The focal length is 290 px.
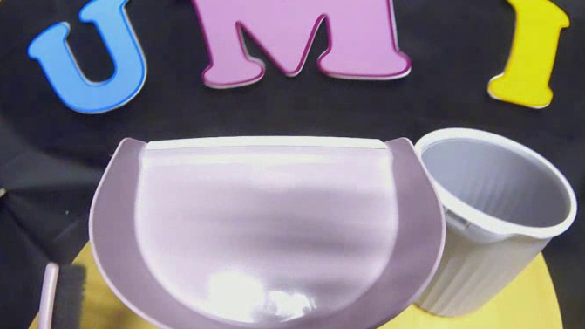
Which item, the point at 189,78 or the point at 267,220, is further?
the point at 189,78

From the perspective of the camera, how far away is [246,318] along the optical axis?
0.13 m

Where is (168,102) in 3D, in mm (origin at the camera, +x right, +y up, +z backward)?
(-226, 140, -477)

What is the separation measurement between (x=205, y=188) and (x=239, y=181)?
0.02 metres

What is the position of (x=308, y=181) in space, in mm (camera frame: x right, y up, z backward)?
(10, -12, -176)

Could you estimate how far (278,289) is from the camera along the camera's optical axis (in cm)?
14.0

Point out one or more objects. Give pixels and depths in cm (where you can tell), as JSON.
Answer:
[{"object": "broom", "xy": [47, 312]}, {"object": "pale dustpan", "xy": [266, 226], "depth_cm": 16.1}, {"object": "white ribbed garbage bin", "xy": [492, 226], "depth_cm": 14.1}]

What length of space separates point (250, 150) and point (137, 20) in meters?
0.40

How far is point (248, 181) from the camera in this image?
175 mm

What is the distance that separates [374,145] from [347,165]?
29mm

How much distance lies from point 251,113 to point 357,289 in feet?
1.31

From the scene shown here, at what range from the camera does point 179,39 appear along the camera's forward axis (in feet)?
1.28

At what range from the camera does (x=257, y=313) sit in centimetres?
13.0

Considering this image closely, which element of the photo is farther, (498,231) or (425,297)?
(425,297)

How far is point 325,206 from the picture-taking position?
168 mm

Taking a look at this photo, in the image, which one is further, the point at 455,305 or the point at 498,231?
the point at 455,305

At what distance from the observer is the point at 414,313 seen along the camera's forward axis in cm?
26.4

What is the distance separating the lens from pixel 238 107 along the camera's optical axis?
47.4 cm
